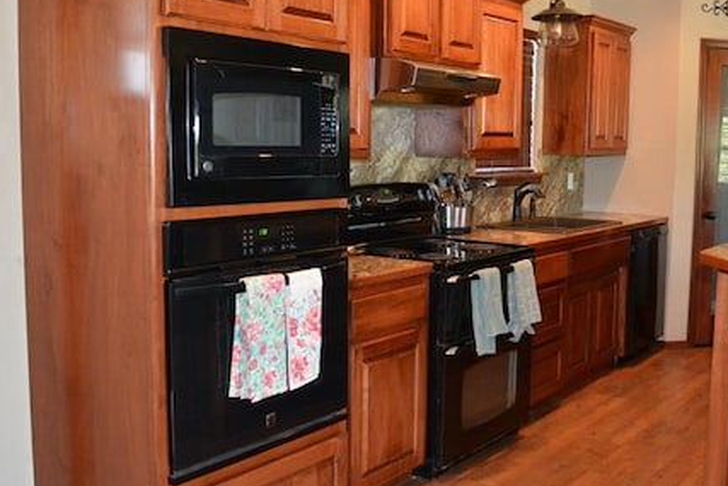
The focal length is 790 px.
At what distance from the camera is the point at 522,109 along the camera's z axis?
4764 millimetres

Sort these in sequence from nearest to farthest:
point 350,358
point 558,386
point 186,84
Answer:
point 186,84, point 350,358, point 558,386

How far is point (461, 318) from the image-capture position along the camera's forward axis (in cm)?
332

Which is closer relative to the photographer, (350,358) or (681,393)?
(350,358)

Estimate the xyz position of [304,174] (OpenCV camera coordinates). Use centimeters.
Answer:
(-19, -22, 258)

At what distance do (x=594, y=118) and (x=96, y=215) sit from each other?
368cm

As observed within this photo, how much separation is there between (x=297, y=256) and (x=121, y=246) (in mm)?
562

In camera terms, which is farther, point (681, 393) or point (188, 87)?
point (681, 393)

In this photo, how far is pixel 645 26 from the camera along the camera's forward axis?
557cm

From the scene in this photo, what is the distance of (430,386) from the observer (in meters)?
3.26

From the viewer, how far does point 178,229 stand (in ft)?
7.29

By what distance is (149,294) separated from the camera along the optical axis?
2.22 metres

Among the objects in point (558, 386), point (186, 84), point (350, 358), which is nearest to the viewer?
point (186, 84)

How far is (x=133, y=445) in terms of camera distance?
2.33 m

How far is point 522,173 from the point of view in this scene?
4.86m

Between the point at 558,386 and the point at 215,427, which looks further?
the point at 558,386

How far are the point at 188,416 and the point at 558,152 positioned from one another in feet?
11.8

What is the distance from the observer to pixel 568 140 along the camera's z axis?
16.9 feet

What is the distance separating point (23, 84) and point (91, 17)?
400mm

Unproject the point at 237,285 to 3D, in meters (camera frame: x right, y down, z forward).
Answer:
(-0.37, 0.13, 2.36)

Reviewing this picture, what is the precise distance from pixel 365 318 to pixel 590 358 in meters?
2.21

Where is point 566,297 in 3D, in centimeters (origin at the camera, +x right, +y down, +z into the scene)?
(112, 30, 432)

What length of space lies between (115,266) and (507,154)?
8.94 feet
